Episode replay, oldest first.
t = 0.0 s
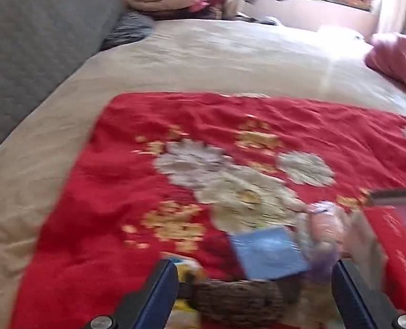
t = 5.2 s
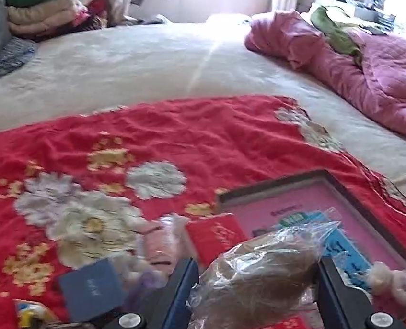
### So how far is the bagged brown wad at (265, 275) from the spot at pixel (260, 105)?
The 3D distance between the bagged brown wad at (265, 275) and the spot at pixel (260, 105) comes to 71.5 cm.

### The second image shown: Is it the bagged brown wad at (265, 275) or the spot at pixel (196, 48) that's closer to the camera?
The bagged brown wad at (265, 275) and the spot at pixel (196, 48) differ in depth, and the closer of them is the bagged brown wad at (265, 275).

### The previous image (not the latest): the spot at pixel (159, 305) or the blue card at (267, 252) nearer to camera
Measured from the camera, the closer of the spot at pixel (159, 305) and the blue card at (267, 252) is the spot at pixel (159, 305).

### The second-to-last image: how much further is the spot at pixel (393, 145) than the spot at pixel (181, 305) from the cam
From the viewpoint, the spot at pixel (393, 145) is farther than the spot at pixel (181, 305) by approximately 28.9 cm.

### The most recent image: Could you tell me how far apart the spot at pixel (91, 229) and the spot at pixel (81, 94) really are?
Between the spot at pixel (91, 229) and the spot at pixel (81, 94), the distance is 57.0 cm.

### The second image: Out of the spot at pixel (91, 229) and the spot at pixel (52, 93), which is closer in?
Comparing the spot at pixel (91, 229) with the spot at pixel (52, 93), the nearer to the camera is the spot at pixel (91, 229).

